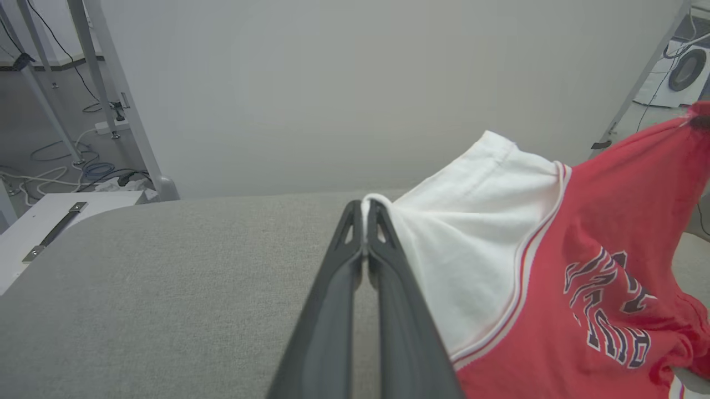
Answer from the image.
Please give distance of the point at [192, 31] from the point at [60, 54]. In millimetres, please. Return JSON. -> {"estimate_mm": 2786}
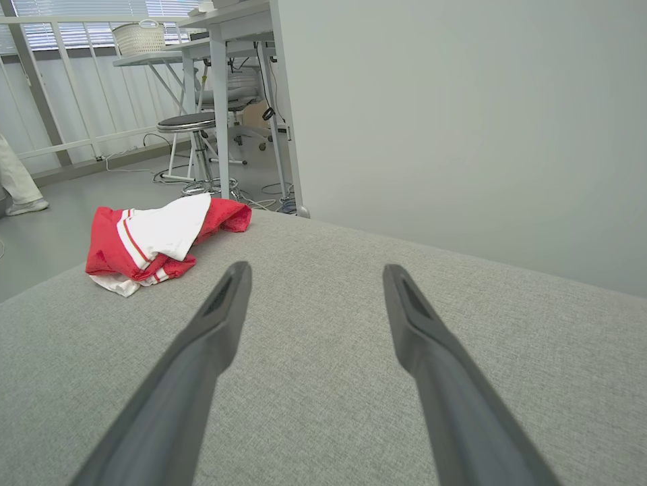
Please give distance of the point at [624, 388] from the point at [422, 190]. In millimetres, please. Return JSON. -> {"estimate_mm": 467}
